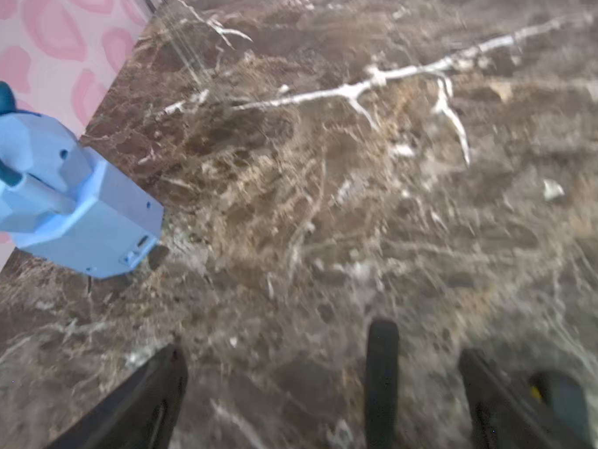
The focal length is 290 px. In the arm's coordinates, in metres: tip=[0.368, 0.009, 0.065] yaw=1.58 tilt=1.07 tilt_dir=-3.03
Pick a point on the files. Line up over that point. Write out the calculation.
Files: at (381, 371)
Where the gripper would land: (339, 377)
Gap right in the image ~ 0.020 m
Gap up in the image ~ 0.002 m
Image right, in the arm's axes = (cos(yaw), sin(yaw)) = (cos(1.58), sin(1.58)) = (-0.009, 1.000)
Image up, in the arm's axes = (-sin(yaw), cos(yaw)) = (-1.000, -0.009)
Move = gap right * image right + gap up * image up = 0.020 * (-0.009, 1.000) + 0.002 * (-1.000, -0.009) = (-0.002, 0.020) m
Goal = tip + move = (0.368, 0.009) + (-0.002, 0.020) = (0.366, 0.029) m
Length of the move = sqrt((-0.002)**2 + 0.020**2) = 0.02010 m
Already lined up (within 0.02 m)? 0.02010 >= 0.02, so no
